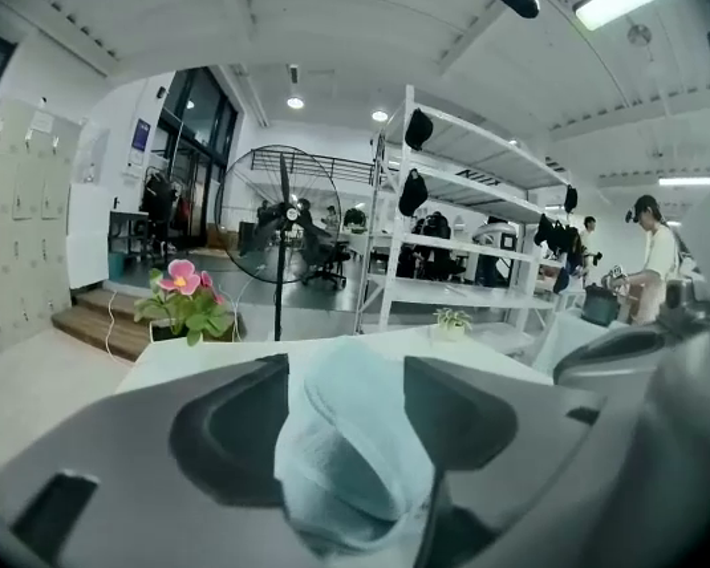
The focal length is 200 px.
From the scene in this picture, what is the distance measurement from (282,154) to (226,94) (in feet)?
20.016

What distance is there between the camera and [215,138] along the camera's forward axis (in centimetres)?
385.5

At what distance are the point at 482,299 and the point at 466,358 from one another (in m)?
1.263

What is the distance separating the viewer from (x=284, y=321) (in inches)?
67.82

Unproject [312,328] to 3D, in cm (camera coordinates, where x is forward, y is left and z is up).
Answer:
(178.3, 38.1, -40.7)

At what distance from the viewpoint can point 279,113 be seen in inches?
202.36

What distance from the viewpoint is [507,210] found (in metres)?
1.523

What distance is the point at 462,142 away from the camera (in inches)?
49.19

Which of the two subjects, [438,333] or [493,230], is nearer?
[438,333]

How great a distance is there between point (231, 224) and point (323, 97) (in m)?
6.143

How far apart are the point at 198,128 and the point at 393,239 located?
5.419m

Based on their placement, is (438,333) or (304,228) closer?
(438,333)

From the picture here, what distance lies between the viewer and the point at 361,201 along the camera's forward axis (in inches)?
262.26

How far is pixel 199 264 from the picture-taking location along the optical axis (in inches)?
105.08

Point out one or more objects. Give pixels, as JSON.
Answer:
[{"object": "towel", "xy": [355, 459]}]

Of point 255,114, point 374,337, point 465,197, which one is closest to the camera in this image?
point 374,337

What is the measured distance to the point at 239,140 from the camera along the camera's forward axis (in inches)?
183.51

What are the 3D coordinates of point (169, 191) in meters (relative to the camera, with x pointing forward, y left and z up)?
(2.106, 2.778, 1.316)
